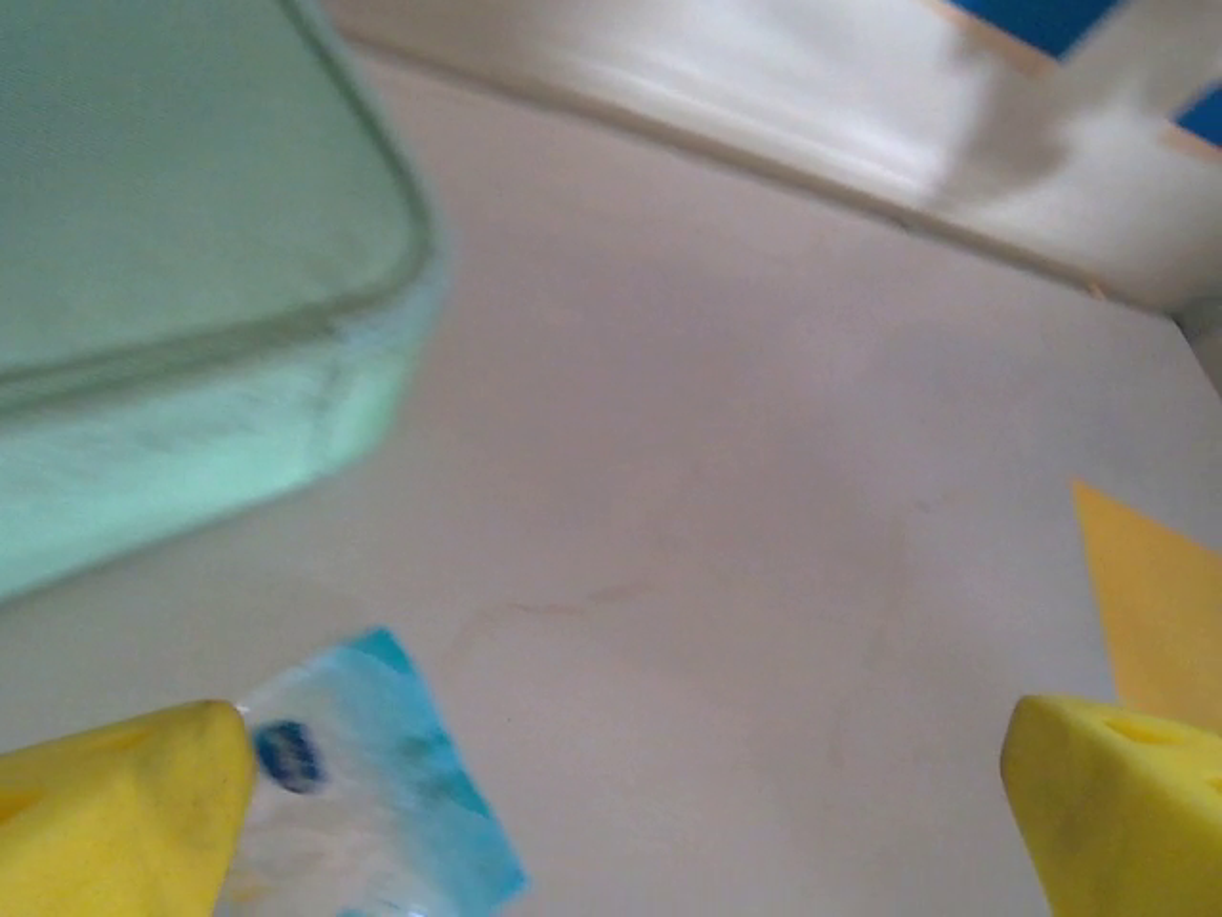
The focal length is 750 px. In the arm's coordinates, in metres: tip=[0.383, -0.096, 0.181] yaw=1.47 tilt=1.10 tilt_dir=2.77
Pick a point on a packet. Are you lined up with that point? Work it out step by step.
Packet: at (363, 805)
Where the gripper would land if it went straight down: (373, 859)
Offset right in the picture ≈ -0.004 m
Offset up in the picture ≈ 0.015 m
Picture right, in the arm's axes = (cos(yaw), sin(yaw)) = (cos(1.47), sin(1.47)) = (0.101, 0.995)
Picture up, in the arm's axes = (-sin(yaw), cos(yaw)) = (-0.995, 0.101)
Move = offset right × picture right + offset up × picture up = -0.004 × (0.101, 0.995) + 0.015 × (-0.995, 0.101) = (-0.015, -0.002) m
Goal = tip + move = (0.383, -0.096) + (-0.015, -0.002) = (0.368, -0.098) m
Length of the move = √((-0.015)² + (-0.002)²) = 0.015 m
Lined up (within 0.02 m)? 0.015 < 0.02, so yes
